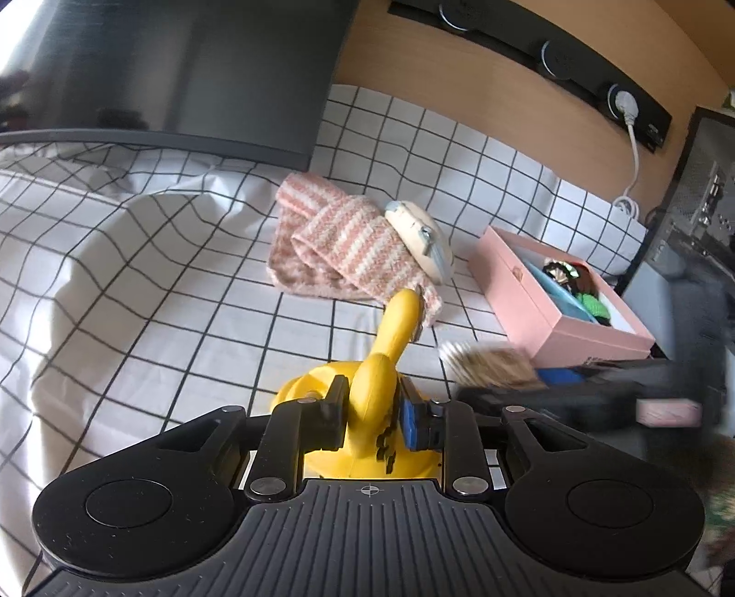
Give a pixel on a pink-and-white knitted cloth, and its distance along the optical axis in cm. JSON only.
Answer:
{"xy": [339, 248], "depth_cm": 32.1}

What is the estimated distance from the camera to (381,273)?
0.319 metres

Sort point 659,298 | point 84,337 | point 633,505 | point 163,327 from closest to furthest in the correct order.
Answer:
1. point 633,505
2. point 84,337
3. point 163,327
4. point 659,298

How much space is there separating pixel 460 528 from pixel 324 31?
0.357m

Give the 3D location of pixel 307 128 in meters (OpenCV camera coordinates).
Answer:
(-0.058, -0.168, 0.289)

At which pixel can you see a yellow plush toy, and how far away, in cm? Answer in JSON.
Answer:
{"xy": [386, 368], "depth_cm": 12.3}

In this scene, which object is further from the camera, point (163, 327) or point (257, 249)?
point (257, 249)

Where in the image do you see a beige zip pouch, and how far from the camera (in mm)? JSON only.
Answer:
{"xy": [420, 239], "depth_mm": 312}

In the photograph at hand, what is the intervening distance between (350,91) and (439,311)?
0.989 ft

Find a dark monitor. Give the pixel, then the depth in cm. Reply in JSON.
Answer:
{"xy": [183, 69], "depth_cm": 24.5}

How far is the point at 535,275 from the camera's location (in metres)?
0.403

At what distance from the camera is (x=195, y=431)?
7.7cm

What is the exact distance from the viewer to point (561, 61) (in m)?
0.321

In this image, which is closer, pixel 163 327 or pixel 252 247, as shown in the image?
pixel 163 327

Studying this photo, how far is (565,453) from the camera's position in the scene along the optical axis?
0.215 feet

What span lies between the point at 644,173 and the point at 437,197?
38.8cm

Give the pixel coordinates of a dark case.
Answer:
(698, 207)

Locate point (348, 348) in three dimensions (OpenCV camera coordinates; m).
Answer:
(-0.016, 0.031, 0.265)

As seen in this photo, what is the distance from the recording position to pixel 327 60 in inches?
10.13

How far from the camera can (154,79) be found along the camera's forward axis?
0.245 metres

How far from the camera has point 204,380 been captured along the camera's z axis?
0.199m

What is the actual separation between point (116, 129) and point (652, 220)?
76.0cm

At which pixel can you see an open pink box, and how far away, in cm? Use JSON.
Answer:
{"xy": [565, 294], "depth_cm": 37.1}
